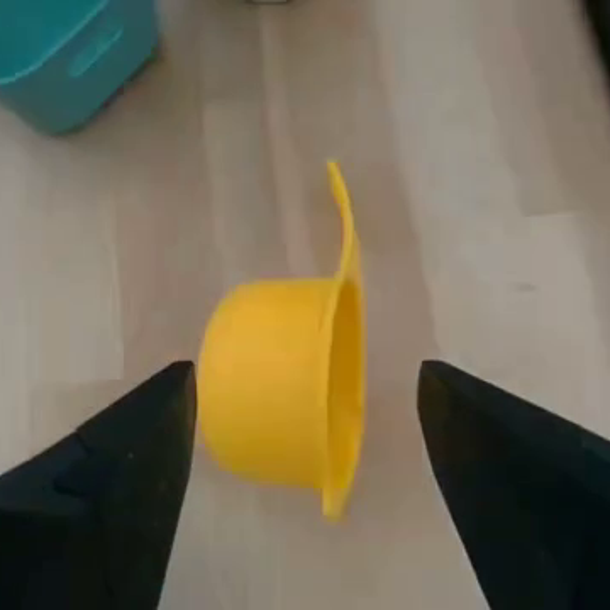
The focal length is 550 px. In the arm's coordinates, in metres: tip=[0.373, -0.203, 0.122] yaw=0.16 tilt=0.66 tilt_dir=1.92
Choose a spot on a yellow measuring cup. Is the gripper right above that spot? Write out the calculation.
Yellow measuring cup: at (263, 393)
Spot straight below the gripper: (319, 418)
Error right in the image ≈ -0.016 m
Error up in the image ≈ 0.008 m
Image right, in the arm's axes = (cos(yaw), sin(yaw)) = (cos(0.16), sin(0.16)) = (0.987, 0.159)
Image up, in the arm's axes = (-sin(yaw), cos(yaw)) = (-0.159, 0.987)
Move = error right × image right + error up × image up = -0.016 × (0.987, 0.159) + 0.008 × (-0.159, 0.987) = (-0.017, 0.005) m
Target = tip + move = (0.373, -0.203) + (-0.017, 0.005) = (0.356, -0.198) m
Distance to move = √((-0.017)² + 0.005²) = 0.018 m
Lined up (within 0.02 m)? 0.018 < 0.02, so yes
